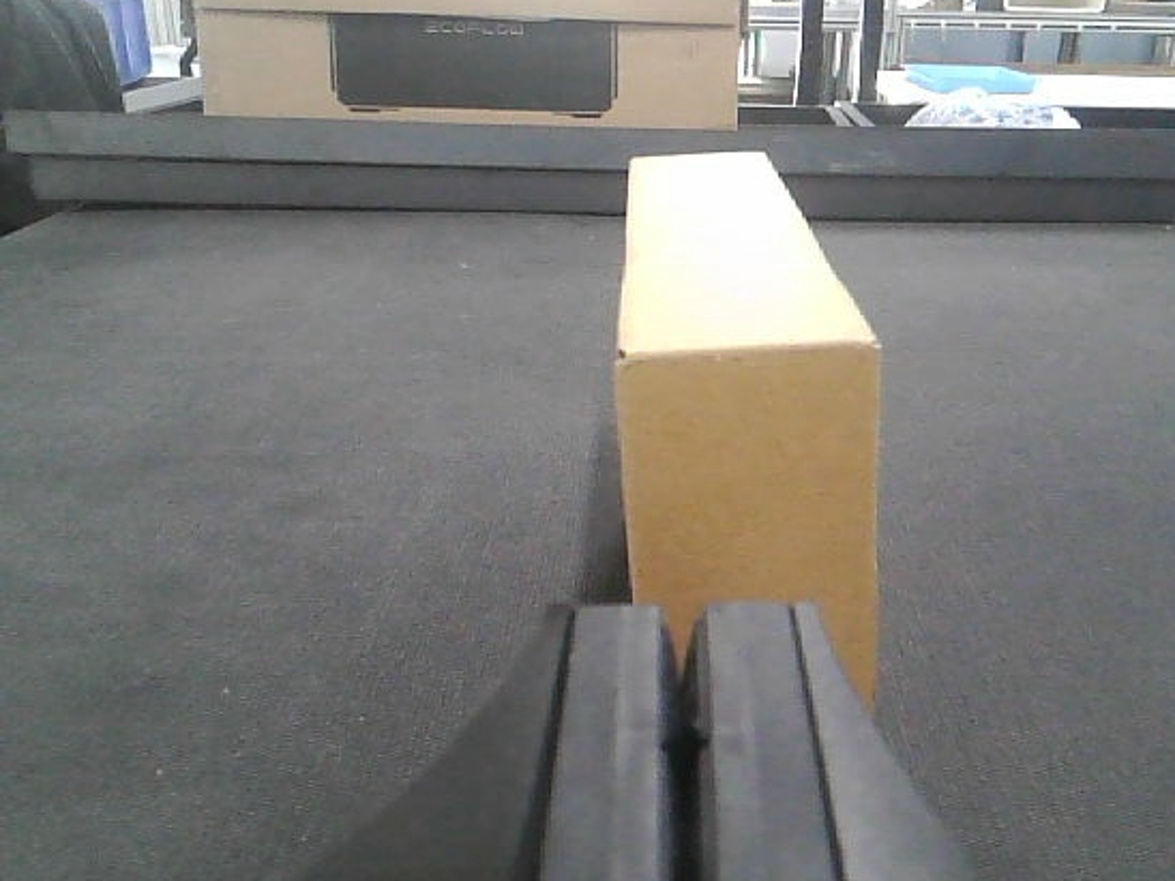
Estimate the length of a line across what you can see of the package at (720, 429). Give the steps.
Actual span ~ 5.6 cm
Edges: (618, 429), (877, 431)
Span in the image = sqrt((877 - 618)**2 + (431 - 429)**2) = 259 px
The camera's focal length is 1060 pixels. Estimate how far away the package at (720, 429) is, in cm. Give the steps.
Depth = focal length * actual span / span in the image = 1060 * 5.6 / 259 = 22.9 cm
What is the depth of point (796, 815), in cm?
8.6
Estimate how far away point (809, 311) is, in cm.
23.4
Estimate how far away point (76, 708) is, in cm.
33.5
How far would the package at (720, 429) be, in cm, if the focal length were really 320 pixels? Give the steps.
Depth = focal length * actual span / span in the image = 320 * 5.6 / 259 = 6.9 cm
